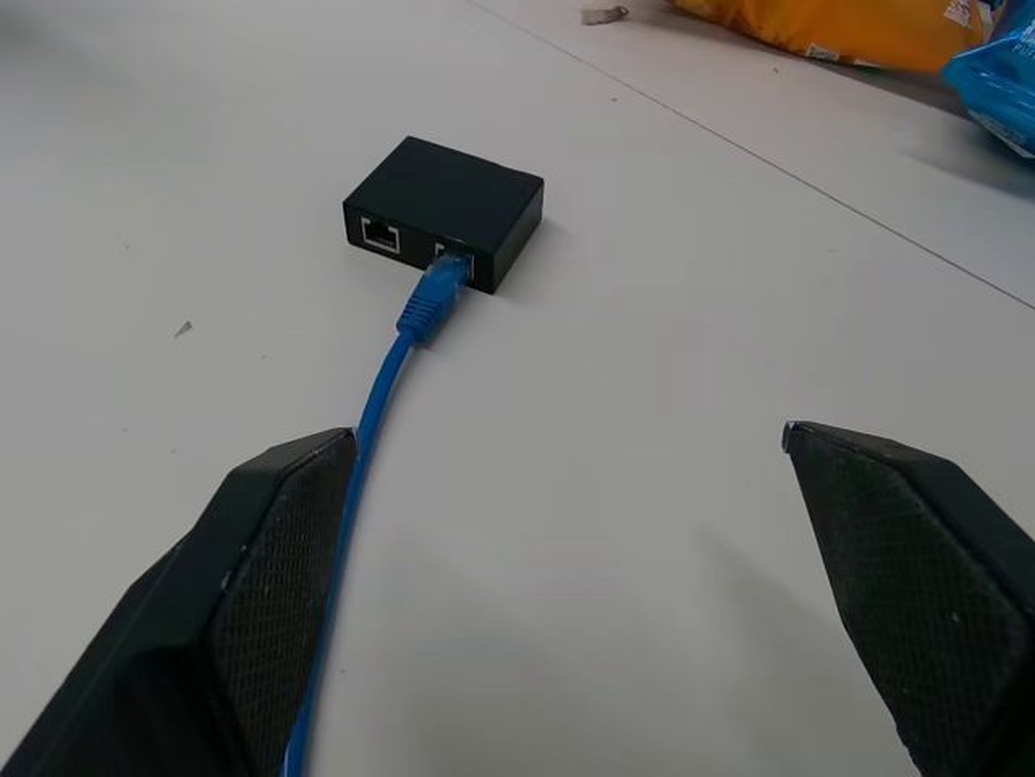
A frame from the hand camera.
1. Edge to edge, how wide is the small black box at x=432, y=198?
approx. 2.2 inches
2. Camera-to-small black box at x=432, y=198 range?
approx. 8.1 inches
